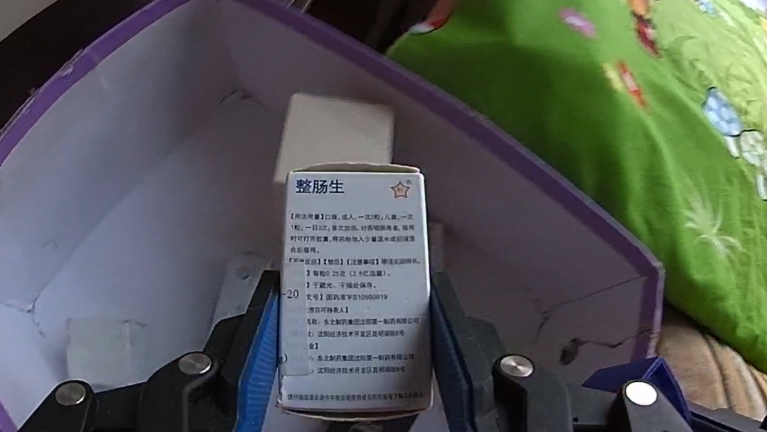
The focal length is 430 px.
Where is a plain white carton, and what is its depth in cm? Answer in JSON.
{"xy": [340, 134], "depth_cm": 20.3}
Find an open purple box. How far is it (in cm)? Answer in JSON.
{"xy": [80, 78], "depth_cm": 19.9}
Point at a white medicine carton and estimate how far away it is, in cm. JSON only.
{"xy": [357, 288], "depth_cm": 11.0}
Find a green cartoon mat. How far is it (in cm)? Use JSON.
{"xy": [606, 78], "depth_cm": 19.0}
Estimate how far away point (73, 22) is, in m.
0.25
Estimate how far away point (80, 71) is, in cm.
19.6
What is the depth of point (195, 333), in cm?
24.2
